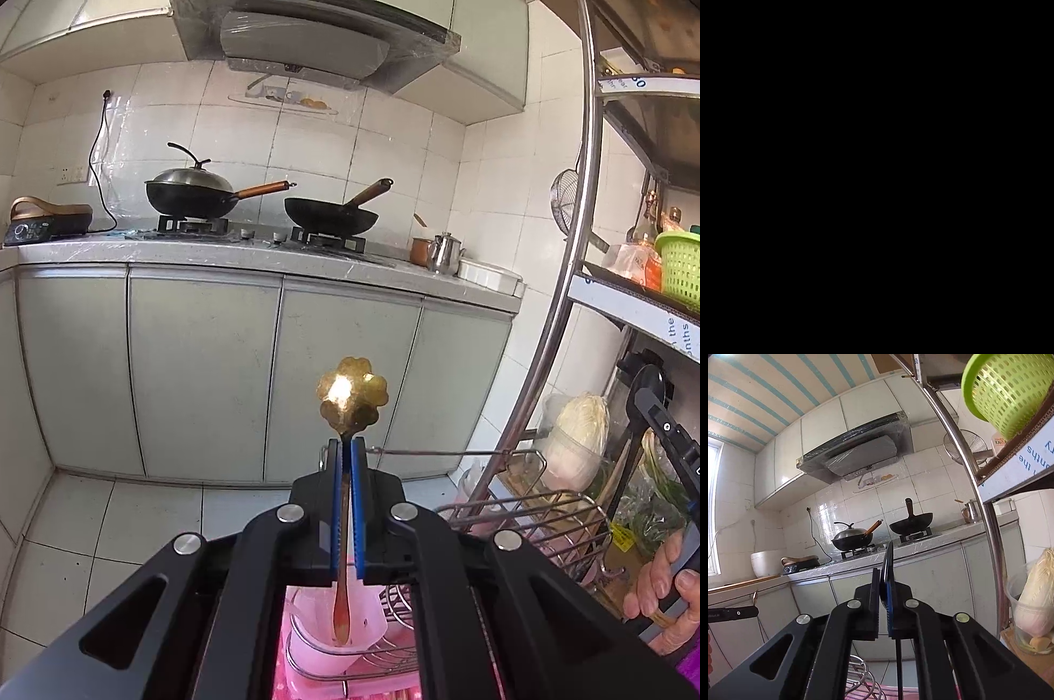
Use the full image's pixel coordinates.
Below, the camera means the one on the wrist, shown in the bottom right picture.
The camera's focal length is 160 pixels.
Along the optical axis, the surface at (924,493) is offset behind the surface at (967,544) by 616 mm.
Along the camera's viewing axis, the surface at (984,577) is 714 mm out.
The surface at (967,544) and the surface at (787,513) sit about 1874 mm from each other.
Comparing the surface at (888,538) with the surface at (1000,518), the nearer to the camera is the surface at (1000,518).
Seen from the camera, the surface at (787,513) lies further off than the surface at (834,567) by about 821 mm.
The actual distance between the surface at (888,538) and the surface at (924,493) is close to 502 mm.
